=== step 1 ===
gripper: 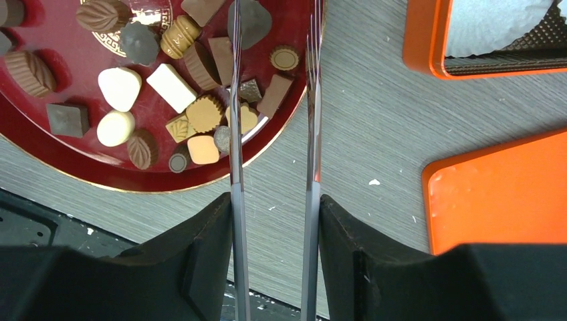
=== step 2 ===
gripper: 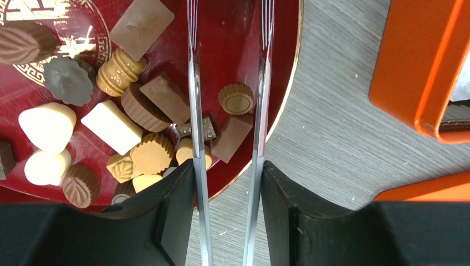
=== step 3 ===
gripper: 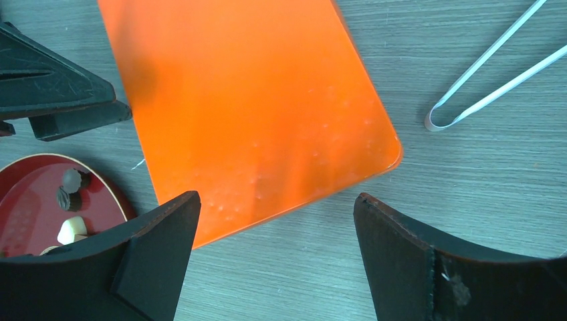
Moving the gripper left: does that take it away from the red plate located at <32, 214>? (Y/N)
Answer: N
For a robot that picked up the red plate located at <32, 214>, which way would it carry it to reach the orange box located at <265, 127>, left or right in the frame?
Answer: right
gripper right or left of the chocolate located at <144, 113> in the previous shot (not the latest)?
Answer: right
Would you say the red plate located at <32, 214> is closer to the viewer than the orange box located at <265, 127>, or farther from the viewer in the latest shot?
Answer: farther
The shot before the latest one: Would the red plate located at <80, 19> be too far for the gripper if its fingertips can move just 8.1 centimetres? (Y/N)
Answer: Y
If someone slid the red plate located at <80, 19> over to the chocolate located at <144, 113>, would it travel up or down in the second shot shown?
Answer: down
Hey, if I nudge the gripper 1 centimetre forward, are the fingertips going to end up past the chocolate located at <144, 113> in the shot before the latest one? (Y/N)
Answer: N
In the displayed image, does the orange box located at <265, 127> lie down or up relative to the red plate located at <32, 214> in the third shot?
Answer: up
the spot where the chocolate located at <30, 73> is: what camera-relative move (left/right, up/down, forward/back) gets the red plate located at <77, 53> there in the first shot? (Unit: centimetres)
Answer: left by 2.7 centimetres, down by 2.1 centimetres and back by 1.4 centimetres
